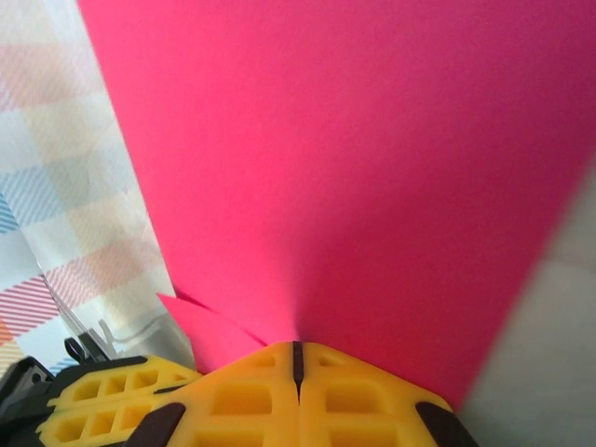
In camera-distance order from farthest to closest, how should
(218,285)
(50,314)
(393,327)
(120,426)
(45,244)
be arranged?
(50,314) > (45,244) > (120,426) > (218,285) > (393,327)

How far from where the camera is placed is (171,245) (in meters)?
0.126

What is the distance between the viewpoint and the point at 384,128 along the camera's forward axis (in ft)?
0.173

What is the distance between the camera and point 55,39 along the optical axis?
0.429 ft

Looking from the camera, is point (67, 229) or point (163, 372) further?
point (67, 229)

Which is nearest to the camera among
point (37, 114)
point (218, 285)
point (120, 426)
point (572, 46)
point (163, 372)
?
point (572, 46)

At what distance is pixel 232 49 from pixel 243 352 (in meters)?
0.095

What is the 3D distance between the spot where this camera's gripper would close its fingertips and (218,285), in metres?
0.037

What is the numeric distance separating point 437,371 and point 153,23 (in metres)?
0.092

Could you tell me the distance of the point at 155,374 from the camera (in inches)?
6.54

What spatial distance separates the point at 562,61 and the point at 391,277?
3.9 cm

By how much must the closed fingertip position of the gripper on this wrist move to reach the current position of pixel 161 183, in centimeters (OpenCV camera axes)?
(-4.2, -4.8, 1.9)

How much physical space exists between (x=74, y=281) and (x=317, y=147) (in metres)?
0.366

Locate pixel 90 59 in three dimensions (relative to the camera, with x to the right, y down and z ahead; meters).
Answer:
(-0.065, -0.053, 0.117)

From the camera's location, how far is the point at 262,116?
0.069 meters

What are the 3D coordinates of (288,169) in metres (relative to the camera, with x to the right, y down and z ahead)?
(-0.001, -0.011, 0.070)

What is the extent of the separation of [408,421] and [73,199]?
8.73 inches

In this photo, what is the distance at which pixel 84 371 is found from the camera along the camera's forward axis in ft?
0.550

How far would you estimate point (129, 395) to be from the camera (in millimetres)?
152

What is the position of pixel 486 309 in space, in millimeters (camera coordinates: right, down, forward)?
(28, 12, 53)

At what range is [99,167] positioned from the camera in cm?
15.5

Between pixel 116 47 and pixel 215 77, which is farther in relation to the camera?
pixel 116 47

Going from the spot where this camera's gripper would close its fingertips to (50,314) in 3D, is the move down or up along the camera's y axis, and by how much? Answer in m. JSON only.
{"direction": "down", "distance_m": 0.121}

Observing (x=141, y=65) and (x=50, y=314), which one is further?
(x=50, y=314)

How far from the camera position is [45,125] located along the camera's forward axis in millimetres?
191

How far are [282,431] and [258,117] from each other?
0.179ft

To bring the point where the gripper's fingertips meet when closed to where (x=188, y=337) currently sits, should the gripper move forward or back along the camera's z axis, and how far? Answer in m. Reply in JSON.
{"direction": "forward", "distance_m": 0.067}
